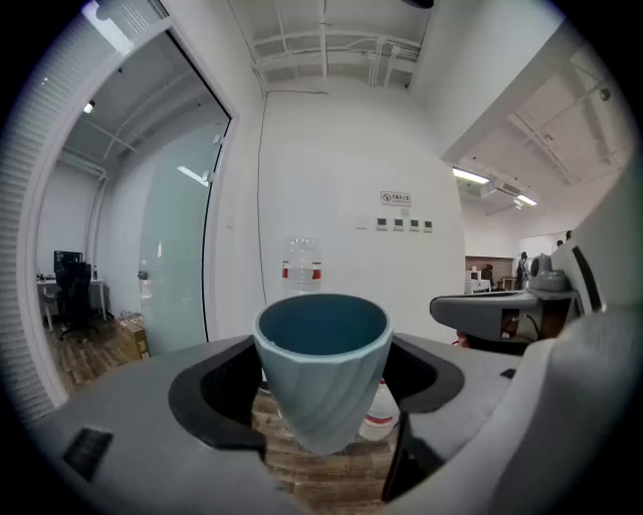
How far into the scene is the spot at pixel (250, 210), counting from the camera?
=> Maybe 1142 mm.
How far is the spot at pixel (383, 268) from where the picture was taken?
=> 1107 mm.
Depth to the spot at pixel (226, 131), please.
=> Close to 891 mm.
